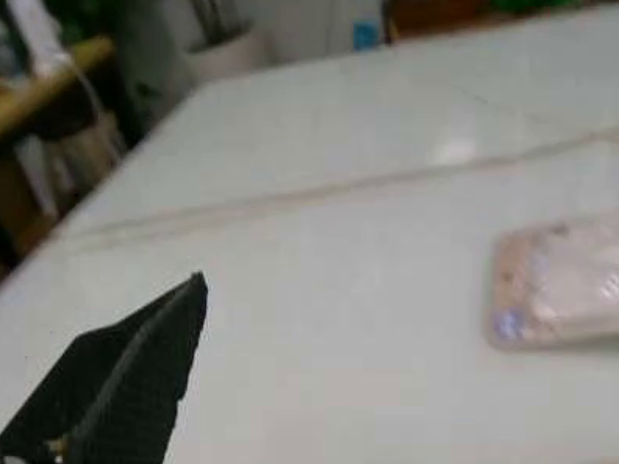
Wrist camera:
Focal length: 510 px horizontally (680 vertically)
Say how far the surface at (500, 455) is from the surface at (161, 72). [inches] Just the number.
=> 119.1
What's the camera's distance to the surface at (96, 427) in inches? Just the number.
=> 3.1
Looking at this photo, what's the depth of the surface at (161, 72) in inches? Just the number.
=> 119.8
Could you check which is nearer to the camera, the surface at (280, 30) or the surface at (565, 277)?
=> surface at (565, 277)
